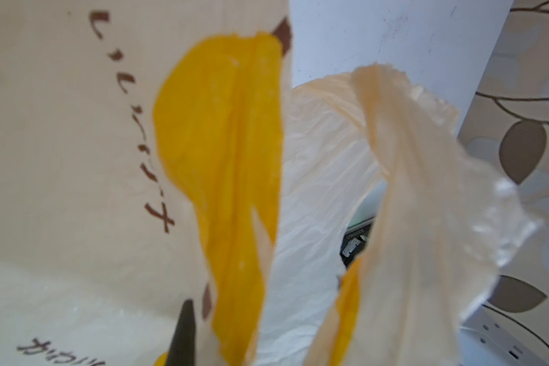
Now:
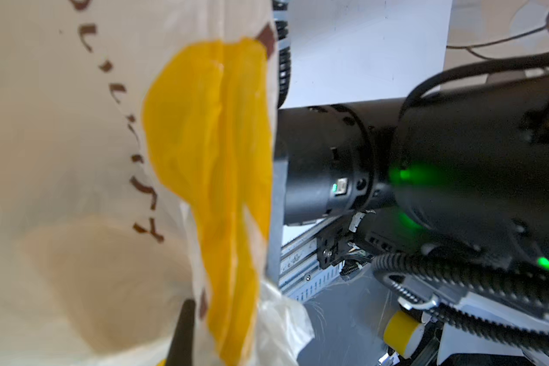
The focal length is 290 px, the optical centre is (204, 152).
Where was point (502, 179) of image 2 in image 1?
moved
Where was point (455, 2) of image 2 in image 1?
[494, 49]
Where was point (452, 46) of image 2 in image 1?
[480, 93]
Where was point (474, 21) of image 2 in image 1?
[508, 73]
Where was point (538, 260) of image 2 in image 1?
moved
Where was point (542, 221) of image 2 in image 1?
moved
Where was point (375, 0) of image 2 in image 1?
[424, 29]
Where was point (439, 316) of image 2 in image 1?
moved
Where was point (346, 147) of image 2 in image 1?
moved
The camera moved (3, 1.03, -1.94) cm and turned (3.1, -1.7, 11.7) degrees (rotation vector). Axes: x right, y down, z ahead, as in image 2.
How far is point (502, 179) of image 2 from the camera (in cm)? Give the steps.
Same point in image 1: it moved, so can't triangulate
Depth by eye ≈ 9.5 cm
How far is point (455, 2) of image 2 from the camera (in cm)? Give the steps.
Same point in image 1: (494, 49)
Lens distortion: small, but non-square pixels can throw off triangulation
Depth by eye ≈ 54.7 cm
